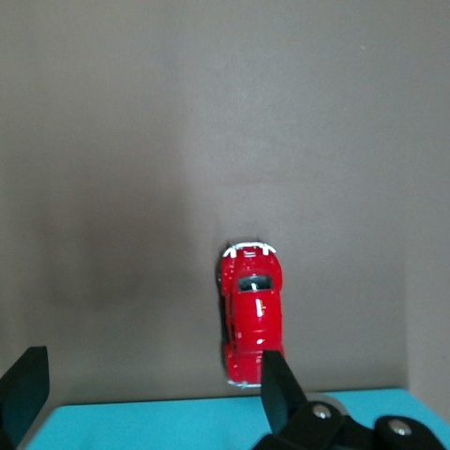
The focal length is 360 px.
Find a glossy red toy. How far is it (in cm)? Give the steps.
Position in the image: (249, 276)
Edges: (249, 242), (252, 386)
Size in the image = sqrt((252 - 249)^2 + (386 - 242)^2) = 144 px
Real size: about 10.6 cm
Distance from the camera = focal length * real size / size in the image = 360 * 10.6 / 144 = 26.5 cm
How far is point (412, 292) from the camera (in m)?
0.282
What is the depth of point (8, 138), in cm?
26.7
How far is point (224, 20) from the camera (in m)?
0.252
